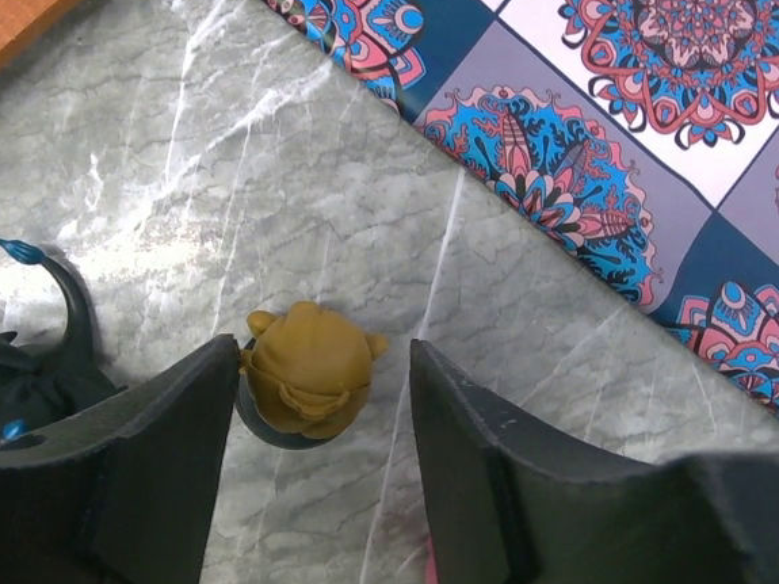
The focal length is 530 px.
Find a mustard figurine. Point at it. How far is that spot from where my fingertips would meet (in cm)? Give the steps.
Where the fingertips would meet: pixel (322, 349), depth ≈ 14.9 cm
Mustard figurine: pixel (308, 358), depth ≈ 14.4 cm
Forward = object depth - fingertip depth = 14.4 - 14.9 = -0.5 cm
Right of the fingertips ≈ -0.4 cm
Down from the fingertips ≈ 0.2 cm
Distance = √(forward² + right² + down²) = √((-0.5)² + (-0.4)² + 0.2²) = 0.7 cm
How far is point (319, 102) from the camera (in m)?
0.19
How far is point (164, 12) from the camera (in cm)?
18.7
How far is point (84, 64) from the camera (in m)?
0.18
